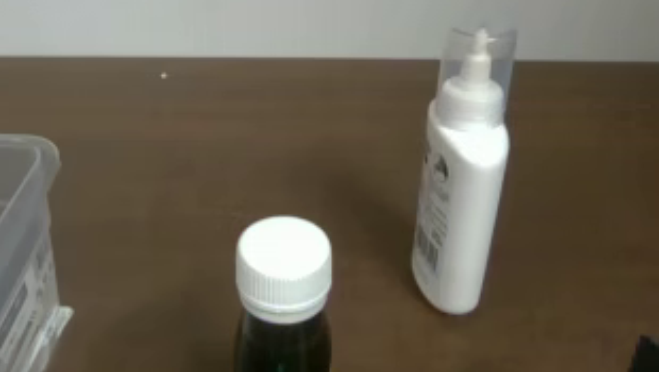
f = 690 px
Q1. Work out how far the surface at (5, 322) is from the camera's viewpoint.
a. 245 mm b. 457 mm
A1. a. 245 mm

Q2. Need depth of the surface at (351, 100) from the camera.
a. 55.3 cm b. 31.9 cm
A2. a. 55.3 cm

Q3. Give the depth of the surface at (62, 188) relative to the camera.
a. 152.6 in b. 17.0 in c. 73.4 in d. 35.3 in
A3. b. 17.0 in

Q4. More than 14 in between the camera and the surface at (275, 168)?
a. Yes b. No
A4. a. Yes

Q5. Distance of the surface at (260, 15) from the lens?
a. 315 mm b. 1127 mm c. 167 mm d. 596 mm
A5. d. 596 mm

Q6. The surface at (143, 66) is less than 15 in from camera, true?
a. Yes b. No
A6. b. No

